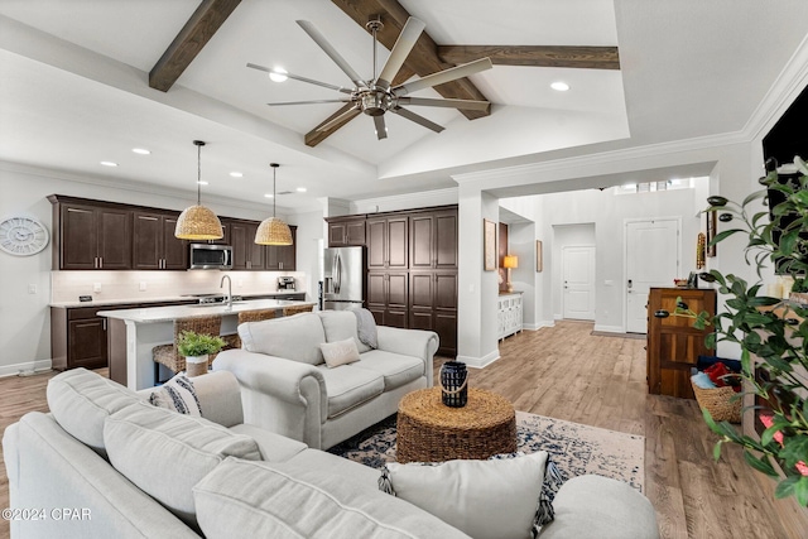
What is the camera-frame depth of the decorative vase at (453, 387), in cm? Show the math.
Edges: (453, 360), (453, 407)
Real size across the line of sight ≈ 28.4 cm
Size in the image = 407 − 360 = 47 px
Focal length ≈ 400 px
Distance = focal length × real size ÷ size in the image = 400 × 28.4 ÷ 47 = 241.7 cm
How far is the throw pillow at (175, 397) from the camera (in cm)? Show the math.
Edges: (149, 400), (198, 400)
Real size across the line of sight ≈ 22.8 cm
Size in the image = 198 − 149 = 49 px
Distance = focal length × real size ÷ size in the image = 400 × 22.8 ÷ 49 = 186.1 cm
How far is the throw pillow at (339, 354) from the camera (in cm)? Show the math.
Edges: (322, 357), (358, 348)
Real size across the line of sight ≈ 30.9 cm
Size in the image = √((358 − 322)² + (357 − 348)²) = 37 px
Distance = focal length × real size ÷ size in the image = 400 × 30.9 ÷ 37 = 334.1 cm
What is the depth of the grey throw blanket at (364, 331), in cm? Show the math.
Edges: (361, 307), (371, 349)
Real size across the line of sight ≈ 41.5 cm
Size in the image = √((371 − 361)² + (349 − 307)²) = 43 px
Distance = focal length × real size ÷ size in the image = 400 × 41.5 ÷ 43 = 386.0 cm
